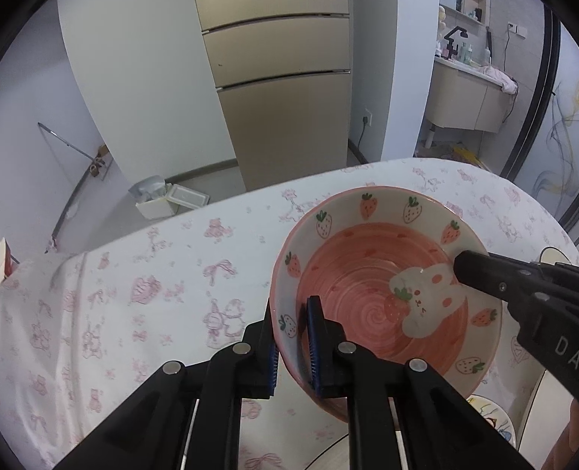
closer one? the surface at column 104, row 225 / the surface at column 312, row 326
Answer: The surface at column 312, row 326.
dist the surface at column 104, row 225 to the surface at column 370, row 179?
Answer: Around 189.6 cm.
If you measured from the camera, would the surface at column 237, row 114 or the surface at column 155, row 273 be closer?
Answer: The surface at column 155, row 273.
